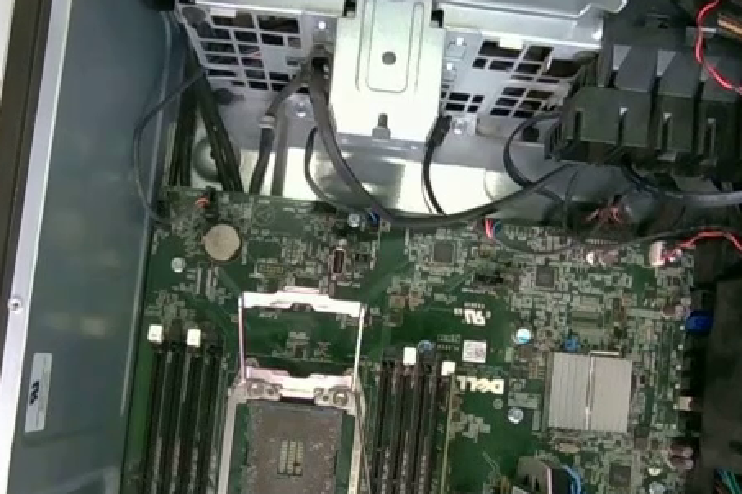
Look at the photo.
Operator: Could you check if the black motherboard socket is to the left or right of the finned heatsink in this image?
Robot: Left
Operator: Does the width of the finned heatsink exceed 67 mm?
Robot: No
